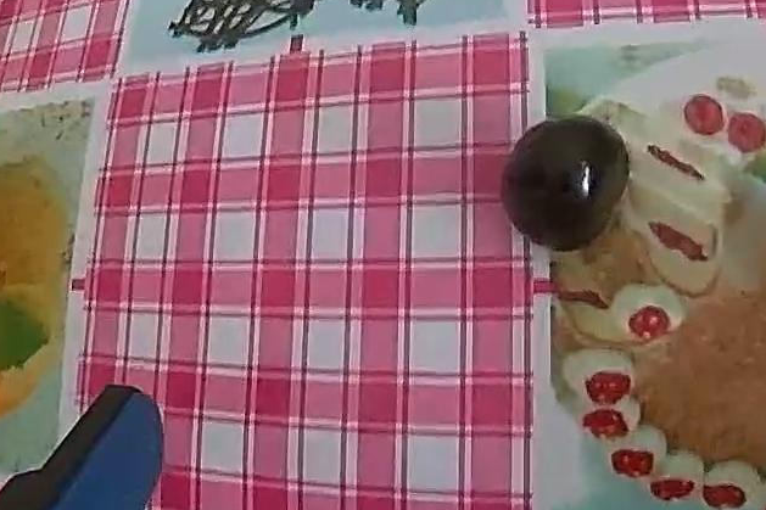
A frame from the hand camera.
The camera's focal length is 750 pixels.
Prompt: How much distance separates the camera from the dark round fruit at (x=566, y=174) (inches)? No need to be exact. Format: JSON
Response: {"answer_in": 6}

Prompt: Give your best guess for how wide the dark round fruit at (x=566, y=174) is. (in inches) No need to be exact. Format: JSON
Response: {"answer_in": 1}

